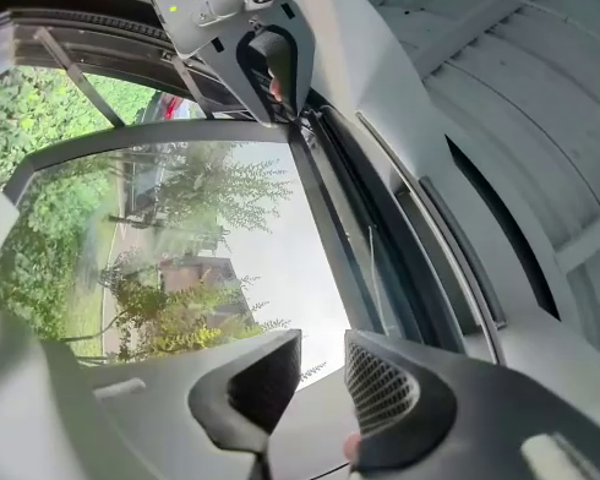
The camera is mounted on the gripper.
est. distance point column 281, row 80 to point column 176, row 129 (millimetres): 332
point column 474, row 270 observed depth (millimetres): 573
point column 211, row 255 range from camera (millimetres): 266
